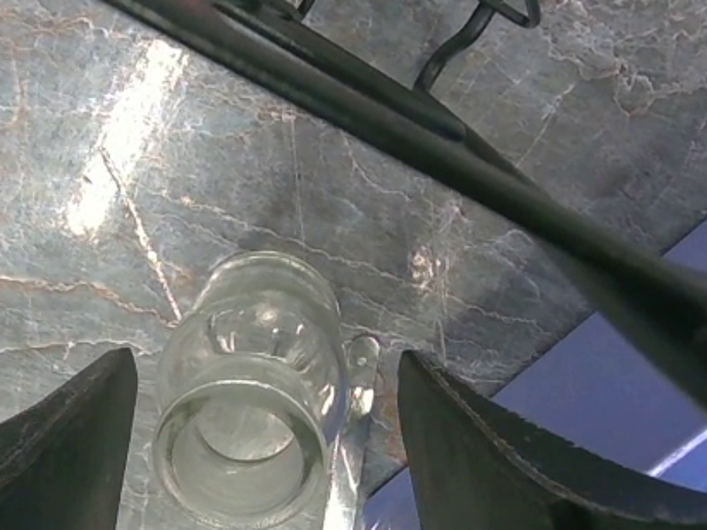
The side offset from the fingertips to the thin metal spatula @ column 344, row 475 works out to 25 millimeters to the right.
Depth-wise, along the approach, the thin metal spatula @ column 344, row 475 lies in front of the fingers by 11 millimeters.
